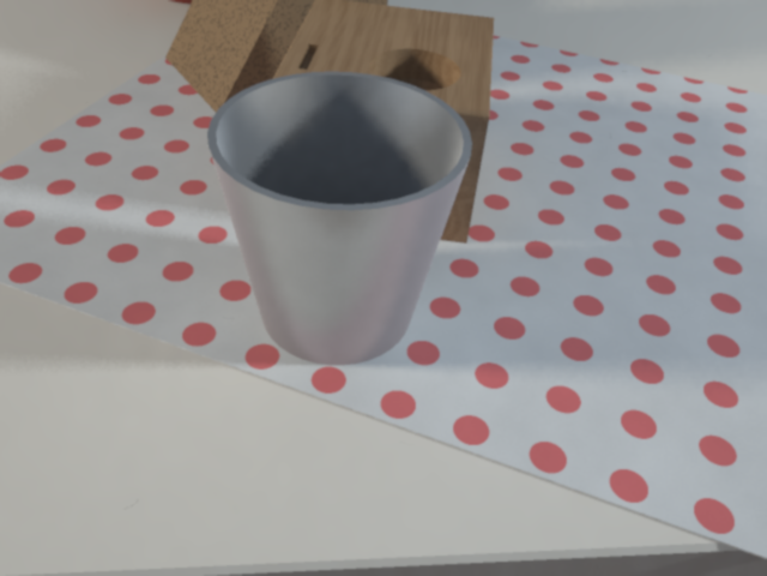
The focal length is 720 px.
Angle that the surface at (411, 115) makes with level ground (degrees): 80 deg
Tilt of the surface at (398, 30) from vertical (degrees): 90 deg
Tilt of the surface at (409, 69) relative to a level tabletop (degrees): 90 deg
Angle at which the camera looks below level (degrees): 42 deg
